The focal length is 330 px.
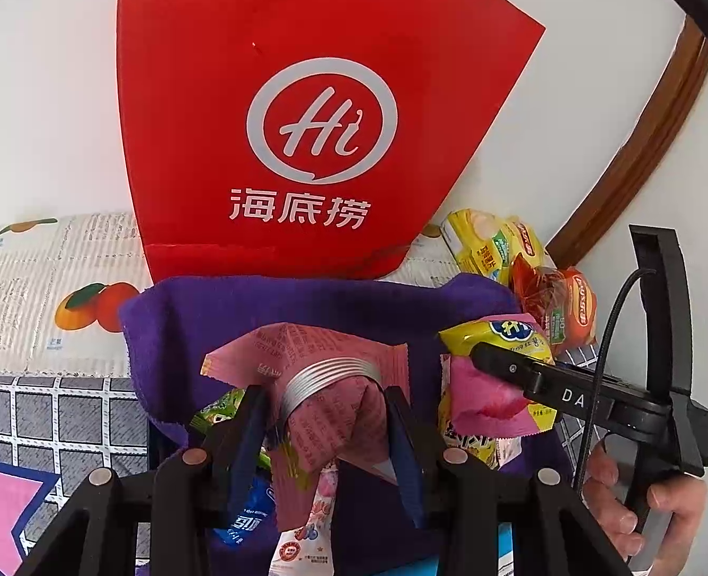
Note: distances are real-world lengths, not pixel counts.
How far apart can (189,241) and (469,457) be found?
8.49 inches

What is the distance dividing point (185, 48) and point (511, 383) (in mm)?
253

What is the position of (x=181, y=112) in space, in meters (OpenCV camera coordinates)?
(-0.084, -0.091, 0.131)

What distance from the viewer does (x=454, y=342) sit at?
0.734ft

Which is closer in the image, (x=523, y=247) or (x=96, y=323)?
(x=96, y=323)

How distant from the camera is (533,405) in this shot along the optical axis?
18.9cm

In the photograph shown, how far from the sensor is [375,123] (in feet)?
0.551

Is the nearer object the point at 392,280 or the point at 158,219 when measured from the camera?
the point at 158,219

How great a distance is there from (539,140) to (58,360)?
57.8 cm

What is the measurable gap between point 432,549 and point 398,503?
0.046m

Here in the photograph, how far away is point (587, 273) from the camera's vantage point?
0.549 m

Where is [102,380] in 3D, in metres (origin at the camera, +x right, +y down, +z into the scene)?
(-0.175, 0.062, 0.171)

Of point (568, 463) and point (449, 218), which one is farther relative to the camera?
point (449, 218)

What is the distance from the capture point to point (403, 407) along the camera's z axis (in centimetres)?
9.6

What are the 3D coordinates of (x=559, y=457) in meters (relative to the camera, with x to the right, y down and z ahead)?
(0.194, 0.148, 0.226)

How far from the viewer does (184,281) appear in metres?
0.206

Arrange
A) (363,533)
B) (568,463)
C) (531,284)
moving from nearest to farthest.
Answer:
(363,533) < (568,463) < (531,284)

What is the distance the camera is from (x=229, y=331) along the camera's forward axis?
21.8cm

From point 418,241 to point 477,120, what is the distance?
0.216m

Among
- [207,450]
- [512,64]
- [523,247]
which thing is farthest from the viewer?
[523,247]

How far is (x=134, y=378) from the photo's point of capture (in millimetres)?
153

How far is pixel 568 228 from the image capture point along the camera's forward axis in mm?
548

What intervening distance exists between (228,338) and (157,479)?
0.168 m
